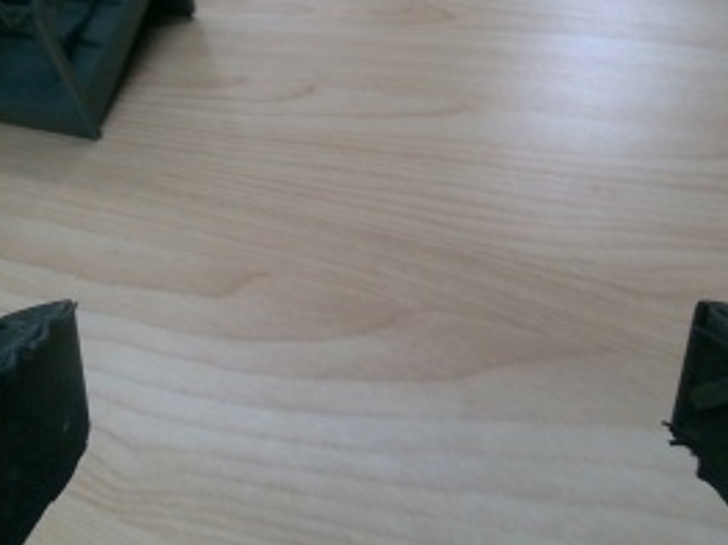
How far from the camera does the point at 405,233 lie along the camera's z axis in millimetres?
206

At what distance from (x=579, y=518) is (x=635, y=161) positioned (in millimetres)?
128

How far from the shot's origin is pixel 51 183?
0.767 feet

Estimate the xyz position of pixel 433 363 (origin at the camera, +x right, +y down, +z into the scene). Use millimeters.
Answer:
(20, 27, 177)

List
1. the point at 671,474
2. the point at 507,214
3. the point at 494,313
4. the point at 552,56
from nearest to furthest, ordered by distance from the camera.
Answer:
the point at 671,474 < the point at 494,313 < the point at 507,214 < the point at 552,56

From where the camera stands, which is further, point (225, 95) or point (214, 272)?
point (225, 95)

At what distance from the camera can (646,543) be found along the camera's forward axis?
14.5 cm

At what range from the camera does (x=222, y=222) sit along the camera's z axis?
21.4 cm

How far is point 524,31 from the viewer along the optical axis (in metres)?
0.27

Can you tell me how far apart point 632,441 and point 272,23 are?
0.24 m

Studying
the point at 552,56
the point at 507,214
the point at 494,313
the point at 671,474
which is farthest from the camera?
the point at 552,56

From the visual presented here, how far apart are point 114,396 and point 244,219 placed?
7.5 centimetres

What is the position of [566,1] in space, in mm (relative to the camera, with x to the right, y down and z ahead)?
(91, -123, 278)

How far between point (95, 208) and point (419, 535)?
0.16 m

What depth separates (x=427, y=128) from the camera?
9.28 inches

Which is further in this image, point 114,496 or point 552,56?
point 552,56

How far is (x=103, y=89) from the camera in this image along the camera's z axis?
0.823 feet

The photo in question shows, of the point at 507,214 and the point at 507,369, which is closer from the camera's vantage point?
the point at 507,369

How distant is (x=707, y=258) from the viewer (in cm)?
19.2

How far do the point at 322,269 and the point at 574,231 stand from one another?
84 mm

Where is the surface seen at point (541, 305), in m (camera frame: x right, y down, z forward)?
(0.053, 0.010, 0.186)

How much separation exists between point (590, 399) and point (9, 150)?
244mm

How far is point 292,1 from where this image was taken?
0.978ft
